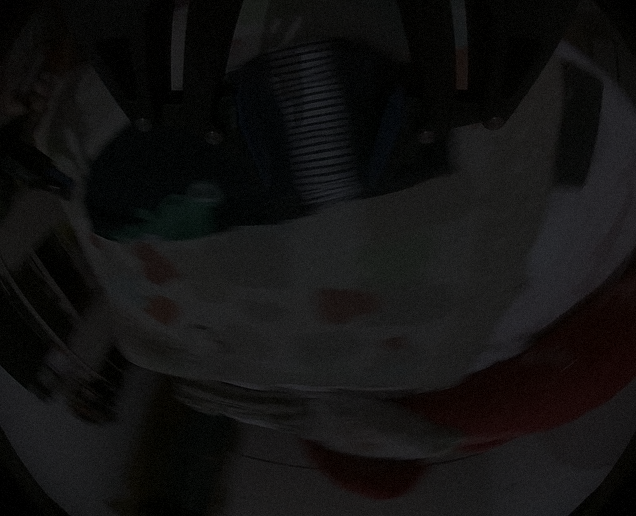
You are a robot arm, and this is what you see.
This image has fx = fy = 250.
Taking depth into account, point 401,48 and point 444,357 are 483mm apart.
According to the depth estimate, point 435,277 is 284mm from the camera.
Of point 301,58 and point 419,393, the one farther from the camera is point 419,393.
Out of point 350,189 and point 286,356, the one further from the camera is point 286,356.
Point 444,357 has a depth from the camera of 395mm.
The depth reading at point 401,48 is 139mm.
